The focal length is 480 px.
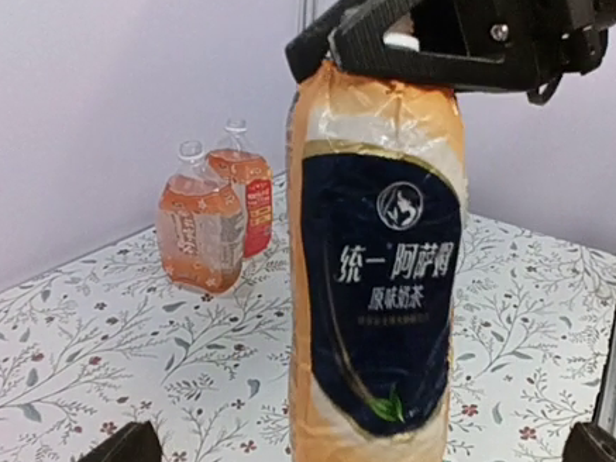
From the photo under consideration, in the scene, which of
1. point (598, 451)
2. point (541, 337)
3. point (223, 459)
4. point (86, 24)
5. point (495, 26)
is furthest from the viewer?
point (86, 24)

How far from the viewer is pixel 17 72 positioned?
0.550 m

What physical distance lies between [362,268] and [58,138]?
0.636 m

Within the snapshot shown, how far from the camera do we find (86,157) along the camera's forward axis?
682 millimetres

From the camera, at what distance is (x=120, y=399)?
1.454 feet

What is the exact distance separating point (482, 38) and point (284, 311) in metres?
0.472

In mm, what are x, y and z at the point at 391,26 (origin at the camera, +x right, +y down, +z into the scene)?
(26, -67, 145)

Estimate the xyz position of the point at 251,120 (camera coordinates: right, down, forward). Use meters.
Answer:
(-0.117, -0.225, 0.963)

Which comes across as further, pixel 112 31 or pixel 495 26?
pixel 112 31

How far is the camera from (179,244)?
23.78 inches

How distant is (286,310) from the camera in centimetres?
59.0

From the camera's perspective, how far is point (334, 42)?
14.1cm

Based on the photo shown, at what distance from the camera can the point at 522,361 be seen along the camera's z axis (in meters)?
0.494

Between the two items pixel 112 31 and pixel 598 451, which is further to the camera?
pixel 112 31

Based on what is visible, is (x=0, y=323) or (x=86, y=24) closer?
(x=0, y=323)

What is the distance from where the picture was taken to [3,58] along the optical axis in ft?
1.730

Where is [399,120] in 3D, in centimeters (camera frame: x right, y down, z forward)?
(2.8, -3.4, 14.4)

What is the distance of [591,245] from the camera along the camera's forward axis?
0.808 metres

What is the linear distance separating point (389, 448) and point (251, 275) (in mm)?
511

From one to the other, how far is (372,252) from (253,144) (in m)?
0.870

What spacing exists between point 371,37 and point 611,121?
77.8cm

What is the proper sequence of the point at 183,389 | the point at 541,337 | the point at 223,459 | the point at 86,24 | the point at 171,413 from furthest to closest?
the point at 86,24 → the point at 541,337 → the point at 183,389 → the point at 171,413 → the point at 223,459

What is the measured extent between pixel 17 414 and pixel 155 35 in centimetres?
58.8
